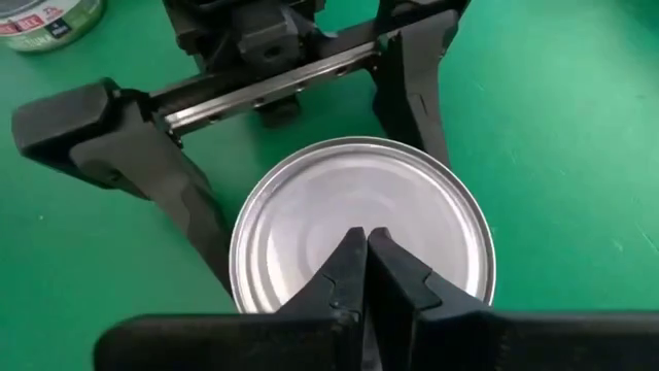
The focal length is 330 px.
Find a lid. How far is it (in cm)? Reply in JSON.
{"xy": [355, 181], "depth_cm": 12.2}
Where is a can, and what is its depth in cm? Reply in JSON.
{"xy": [42, 24], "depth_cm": 23.7}
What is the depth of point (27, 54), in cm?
25.7
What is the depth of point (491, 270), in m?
0.104
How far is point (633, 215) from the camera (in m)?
0.130
